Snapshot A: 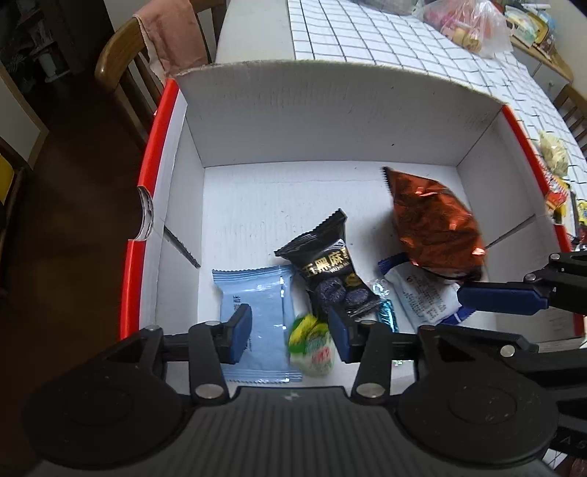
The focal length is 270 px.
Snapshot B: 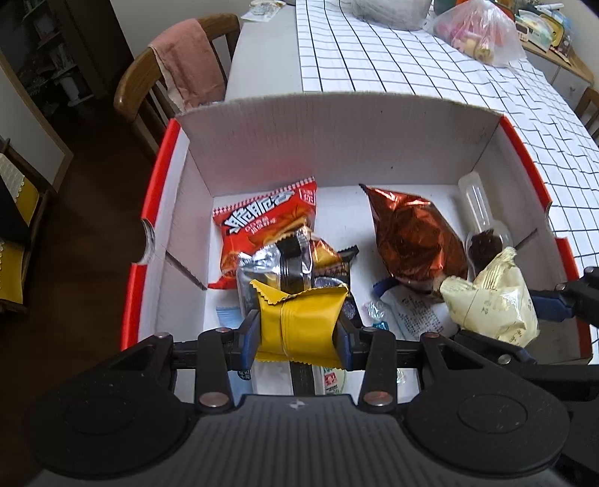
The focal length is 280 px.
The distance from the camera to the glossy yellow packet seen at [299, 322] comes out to 5.2 in.
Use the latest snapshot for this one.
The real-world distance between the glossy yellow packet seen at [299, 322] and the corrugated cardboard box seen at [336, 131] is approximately 6.1 in.
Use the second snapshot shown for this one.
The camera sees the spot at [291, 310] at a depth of 5.4 in.
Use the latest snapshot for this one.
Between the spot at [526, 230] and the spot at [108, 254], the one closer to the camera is the spot at [526, 230].
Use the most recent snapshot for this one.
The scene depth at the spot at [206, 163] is 9.0 in.
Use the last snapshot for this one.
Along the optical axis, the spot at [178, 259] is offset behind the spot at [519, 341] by 2.7 in.
